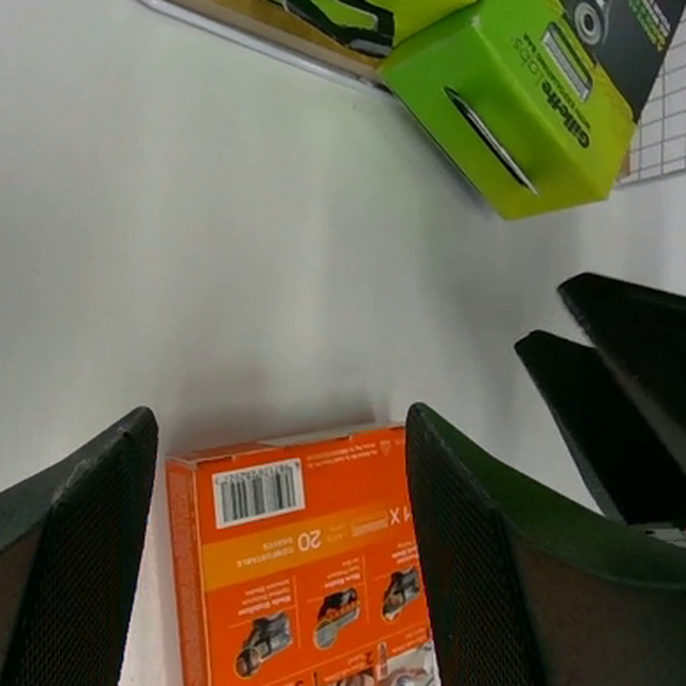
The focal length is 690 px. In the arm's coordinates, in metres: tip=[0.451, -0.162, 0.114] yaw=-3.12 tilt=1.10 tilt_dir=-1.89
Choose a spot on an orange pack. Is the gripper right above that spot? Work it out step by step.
Orange pack: at (309, 656)
Spot straight below the gripper: (112, 418)
Error right in the image ~ 0.066 m
Error up in the image ~ -0.084 m
Image right, in the arm's axes = (cos(yaw), sin(yaw)) = (cos(-3.12), sin(-3.12)) = (-1.000, -0.022)
Image up, in the arm's axes = (-sin(yaw), cos(yaw)) = (0.022, -1.000)
Move = error right * image right + error up * image up = 0.066 * (-1.000, -0.022) + (-0.084) * (0.022, -1.000) = (-0.068, 0.083) m
Goal = tip + move = (0.451, -0.162) + (-0.068, 0.083) = (0.383, -0.079) m
Distance to move = sqrt((-0.068)**2 + 0.083**2) = 0.107 m
Lined up (within 0.02 m)? 0.107 >= 0.02, so no
